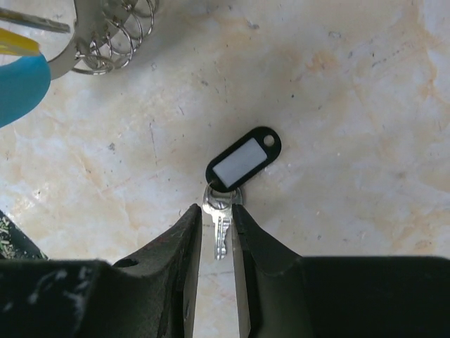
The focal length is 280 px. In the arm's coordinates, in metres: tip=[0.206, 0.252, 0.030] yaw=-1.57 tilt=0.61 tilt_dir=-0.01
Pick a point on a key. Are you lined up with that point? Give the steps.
Key: pixel (218, 203)
Spot straight below the gripper: (218, 197)
Gap right in the picture ≈ 0.000 m
Gap up in the picture ≈ -0.004 m
Picture right, in the arm's axes = (cos(yaw), sin(yaw)) = (cos(-1.57), sin(-1.57)) = (0.001, -1.000)
Picture up, in the arm's axes = (-sin(yaw), cos(yaw)) = (1.000, 0.001)
Move = gap right * picture right + gap up * picture up = 0.000 * (0.001, -1.000) + (-0.004) * (1.000, 0.001) = (-0.004, 0.000) m
Goal = tip + move = (0.206, 0.252) + (-0.004, 0.000) = (0.202, 0.252) m
Distance to move = sqrt((-0.004)^2 + 0.000^2) = 0.004 m
Lined up (within 0.02 m)? 0.004 < 0.02, so yes
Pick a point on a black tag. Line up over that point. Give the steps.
Black tag: pixel (256, 149)
Spot straight below the gripper: (218, 197)
Gap right in the picture ≈ 0.022 m
Gap up in the picture ≈ 0.029 m
Picture right, in the arm's axes = (cos(yaw), sin(yaw)) = (cos(-1.57), sin(-1.57)) = (0.001, -1.000)
Picture up, in the arm's axes = (-sin(yaw), cos(yaw)) = (1.000, 0.001)
Move = gap right * picture right + gap up * picture up = 0.022 * (0.001, -1.000) + 0.029 * (1.000, 0.001) = (0.029, -0.022) m
Goal = tip + move = (0.206, 0.252) + (0.029, -0.022) = (0.235, 0.230) m
Distance to move = sqrt(0.029^2 + (-0.022)^2) = 0.036 m
Lined up before moving (within 0.02 m)? 0.036 >= 0.02, so no
